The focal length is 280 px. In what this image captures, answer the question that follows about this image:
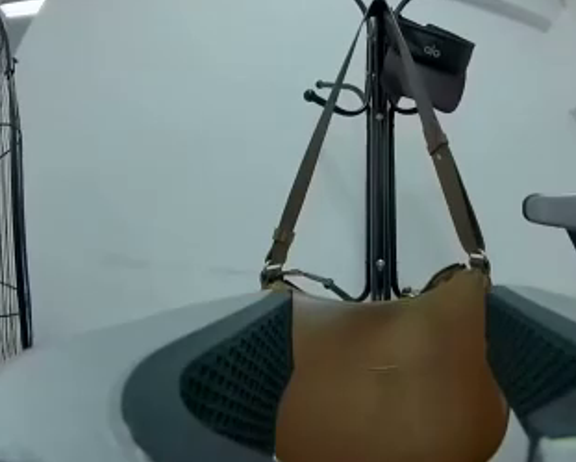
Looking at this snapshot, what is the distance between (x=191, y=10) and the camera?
789mm

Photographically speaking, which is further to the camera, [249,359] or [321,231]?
[321,231]

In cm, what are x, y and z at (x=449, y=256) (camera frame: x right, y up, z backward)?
(43.7, -9.2, -70.8)

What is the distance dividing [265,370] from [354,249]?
66.4 cm

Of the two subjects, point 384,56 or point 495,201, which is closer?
point 384,56

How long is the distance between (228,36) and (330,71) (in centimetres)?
34.7

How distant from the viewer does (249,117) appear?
759 mm

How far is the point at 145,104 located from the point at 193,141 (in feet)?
0.65

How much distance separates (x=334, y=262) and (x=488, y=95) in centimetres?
78.8

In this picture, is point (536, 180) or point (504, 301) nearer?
point (504, 301)

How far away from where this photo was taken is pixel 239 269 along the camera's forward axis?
29.13 inches

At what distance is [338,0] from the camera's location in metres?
0.76

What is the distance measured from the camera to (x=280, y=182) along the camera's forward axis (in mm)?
745

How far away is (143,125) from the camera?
30.50 inches

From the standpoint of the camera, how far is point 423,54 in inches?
12.81

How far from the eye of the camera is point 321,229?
2.403ft

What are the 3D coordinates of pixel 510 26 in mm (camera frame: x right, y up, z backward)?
(912, 872, -727)
